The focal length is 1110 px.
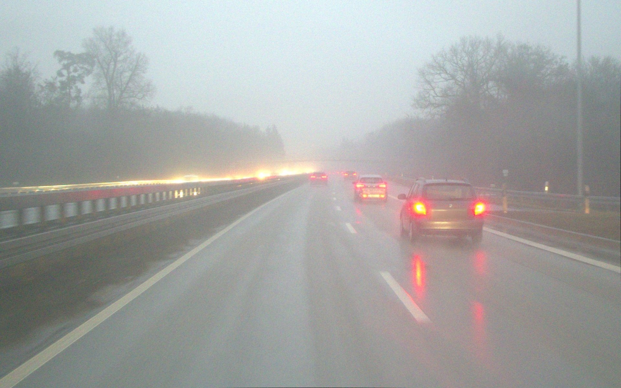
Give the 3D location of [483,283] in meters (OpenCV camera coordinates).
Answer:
(3.68, 1.95, 23.26)

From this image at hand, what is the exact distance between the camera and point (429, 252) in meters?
23.4

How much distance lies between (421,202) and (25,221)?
10.3 m

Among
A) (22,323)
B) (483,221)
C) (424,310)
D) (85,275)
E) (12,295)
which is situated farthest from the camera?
(483,221)

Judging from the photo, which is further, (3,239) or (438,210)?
(438,210)

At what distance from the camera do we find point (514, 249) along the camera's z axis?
23.2 metres

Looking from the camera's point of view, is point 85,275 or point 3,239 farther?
point 85,275

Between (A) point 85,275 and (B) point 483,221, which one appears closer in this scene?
(A) point 85,275

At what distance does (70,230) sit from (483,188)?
9.42 m

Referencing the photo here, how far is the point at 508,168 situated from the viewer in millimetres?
23262

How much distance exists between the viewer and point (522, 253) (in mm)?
23097

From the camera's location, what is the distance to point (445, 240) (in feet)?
76.6

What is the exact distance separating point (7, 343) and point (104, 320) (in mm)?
1853

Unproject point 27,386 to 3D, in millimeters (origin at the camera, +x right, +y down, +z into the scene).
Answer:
(-2022, 1400, 7969)

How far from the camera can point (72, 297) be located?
45.1ft

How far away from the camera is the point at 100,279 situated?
15663 mm

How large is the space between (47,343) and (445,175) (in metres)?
14.5

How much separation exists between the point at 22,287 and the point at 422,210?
423 inches

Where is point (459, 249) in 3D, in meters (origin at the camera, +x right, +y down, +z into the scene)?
(3.18, 1.24, 23.28)

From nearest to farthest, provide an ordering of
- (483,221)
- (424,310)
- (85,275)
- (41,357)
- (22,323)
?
(41,357)
(22,323)
(424,310)
(85,275)
(483,221)

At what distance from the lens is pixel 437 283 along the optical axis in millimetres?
23321

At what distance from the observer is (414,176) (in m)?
23.5

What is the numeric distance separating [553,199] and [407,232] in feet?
101
